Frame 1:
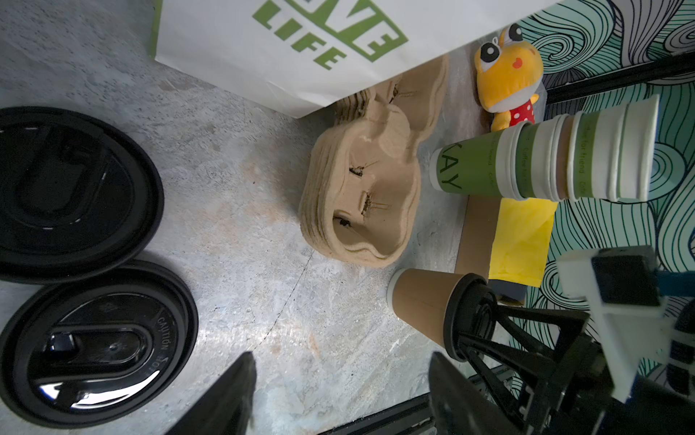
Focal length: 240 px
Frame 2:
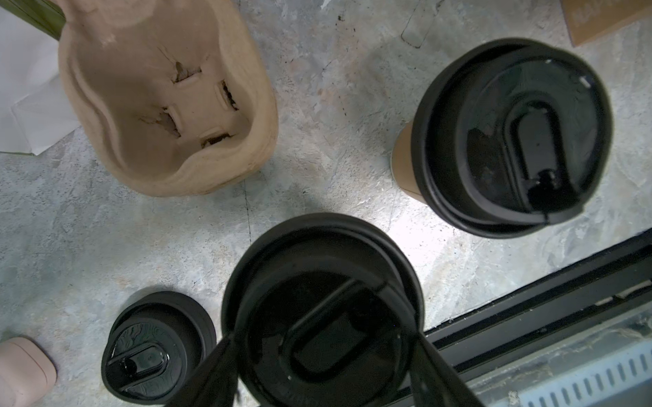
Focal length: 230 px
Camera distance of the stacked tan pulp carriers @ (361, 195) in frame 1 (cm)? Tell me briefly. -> Approximately 24.0 cm.
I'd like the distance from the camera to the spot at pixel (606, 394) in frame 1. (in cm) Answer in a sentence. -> I'd say 16.2 cm.
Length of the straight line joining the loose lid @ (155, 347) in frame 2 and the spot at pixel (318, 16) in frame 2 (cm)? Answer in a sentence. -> My estimate is 29.1 cm.
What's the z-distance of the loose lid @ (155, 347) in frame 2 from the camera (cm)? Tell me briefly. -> 18.6 cm.
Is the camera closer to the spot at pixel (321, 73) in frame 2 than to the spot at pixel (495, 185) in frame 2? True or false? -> false
